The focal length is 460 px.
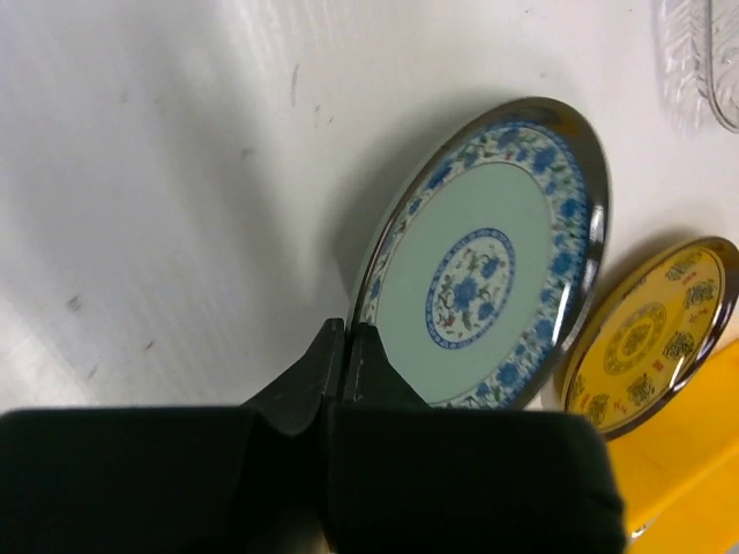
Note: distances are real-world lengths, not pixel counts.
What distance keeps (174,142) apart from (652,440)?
352mm

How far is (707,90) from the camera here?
21.6 centimetres

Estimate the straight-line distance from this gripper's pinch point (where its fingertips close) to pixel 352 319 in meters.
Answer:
0.01

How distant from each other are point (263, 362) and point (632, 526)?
0.26 m

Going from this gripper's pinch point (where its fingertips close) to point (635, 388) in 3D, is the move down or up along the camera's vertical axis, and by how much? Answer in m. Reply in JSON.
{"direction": "down", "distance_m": 0.059}

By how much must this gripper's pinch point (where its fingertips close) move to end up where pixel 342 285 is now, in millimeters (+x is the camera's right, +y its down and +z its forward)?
(-4, -15, 24)

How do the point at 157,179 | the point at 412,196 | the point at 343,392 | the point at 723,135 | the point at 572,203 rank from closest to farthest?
the point at 343,392 < the point at 157,179 < the point at 412,196 < the point at 572,203 < the point at 723,135

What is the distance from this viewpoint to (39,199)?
11.8 centimetres

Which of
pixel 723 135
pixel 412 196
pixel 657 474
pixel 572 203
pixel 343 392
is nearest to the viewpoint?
pixel 343 392

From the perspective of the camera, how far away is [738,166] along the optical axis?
0.846 ft

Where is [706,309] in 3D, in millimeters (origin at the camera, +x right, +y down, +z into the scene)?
(227, 19, 303)

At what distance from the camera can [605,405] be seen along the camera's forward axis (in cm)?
30.7

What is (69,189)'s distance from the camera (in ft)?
0.40

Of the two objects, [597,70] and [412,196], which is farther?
[597,70]

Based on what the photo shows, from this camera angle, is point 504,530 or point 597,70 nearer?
point 504,530

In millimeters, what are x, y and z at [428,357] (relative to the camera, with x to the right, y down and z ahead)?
(26, 34, 202)

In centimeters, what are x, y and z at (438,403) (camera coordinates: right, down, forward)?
(3.3, 5.8, 21.6)

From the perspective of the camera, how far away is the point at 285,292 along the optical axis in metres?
0.16

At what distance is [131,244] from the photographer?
0.437 ft

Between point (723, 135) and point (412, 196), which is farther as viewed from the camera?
point (723, 135)

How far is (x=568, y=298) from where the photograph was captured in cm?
23.0

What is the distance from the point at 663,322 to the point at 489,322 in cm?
15.8

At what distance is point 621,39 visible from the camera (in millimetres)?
180

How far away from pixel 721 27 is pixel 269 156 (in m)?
0.21

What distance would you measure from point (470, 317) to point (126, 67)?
0.16 m

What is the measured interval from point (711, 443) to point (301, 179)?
12.99 inches

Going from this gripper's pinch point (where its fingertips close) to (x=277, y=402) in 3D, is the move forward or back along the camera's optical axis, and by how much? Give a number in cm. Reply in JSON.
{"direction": "back", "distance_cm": 6.8}
